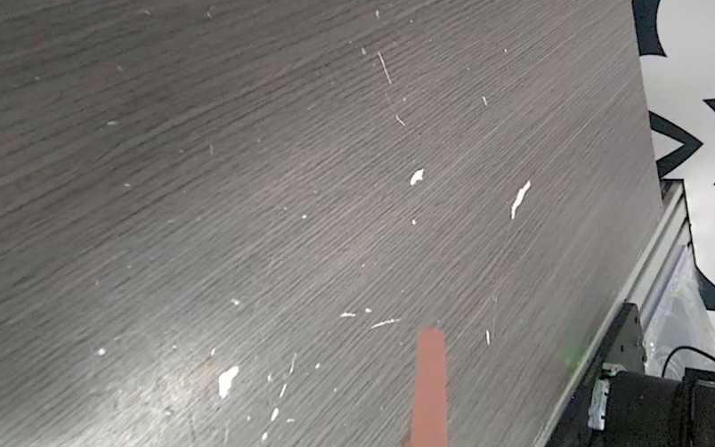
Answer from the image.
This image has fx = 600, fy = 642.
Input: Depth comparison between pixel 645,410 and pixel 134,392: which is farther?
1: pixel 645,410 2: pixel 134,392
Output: 1: pixel 645,410
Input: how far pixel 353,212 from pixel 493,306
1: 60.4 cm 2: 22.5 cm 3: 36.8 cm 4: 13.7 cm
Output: 4: 13.7 cm
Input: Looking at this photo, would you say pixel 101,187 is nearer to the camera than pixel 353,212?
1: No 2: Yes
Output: 2: Yes
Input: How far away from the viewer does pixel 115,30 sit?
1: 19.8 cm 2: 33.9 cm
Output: 1: 19.8 cm
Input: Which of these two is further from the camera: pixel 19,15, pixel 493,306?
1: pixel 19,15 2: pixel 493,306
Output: 2: pixel 493,306
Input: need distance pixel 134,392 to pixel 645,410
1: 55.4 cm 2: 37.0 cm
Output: 2: 37.0 cm
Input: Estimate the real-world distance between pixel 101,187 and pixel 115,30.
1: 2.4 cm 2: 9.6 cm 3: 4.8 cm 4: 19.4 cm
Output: 3: 4.8 cm
